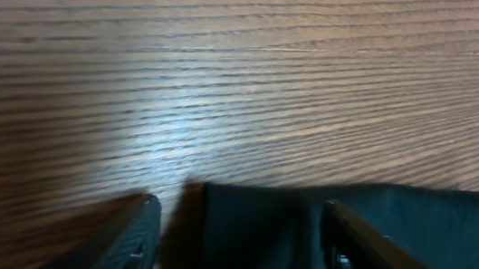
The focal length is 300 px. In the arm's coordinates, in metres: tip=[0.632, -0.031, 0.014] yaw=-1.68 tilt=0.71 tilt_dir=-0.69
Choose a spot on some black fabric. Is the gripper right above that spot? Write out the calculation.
Black fabric: pixel (462, 229)
Where the gripper would land: (224, 203)
Error right in the image ~ 0.141 m
Error up in the image ~ -0.026 m
Image right, in the arm's axes = (cos(yaw), sin(yaw)) = (cos(-1.68), sin(-1.68)) = (-0.109, -0.994)
Image up, in the arm's axes = (-sin(yaw), cos(yaw)) = (0.994, -0.109)
Move = error right * image right + error up * image up = 0.141 * (-0.109, -0.994) + (-0.026) * (0.994, -0.109) = (-0.041, -0.137) m
Goal = tip + move = (0.632, -0.031) + (-0.041, -0.137) = (0.591, -0.168) m
Length of the move = sqrt((-0.041)**2 + (-0.137)**2) = 0.143 m
Lined up (within 0.02 m)? 0.143 >= 0.02, so no
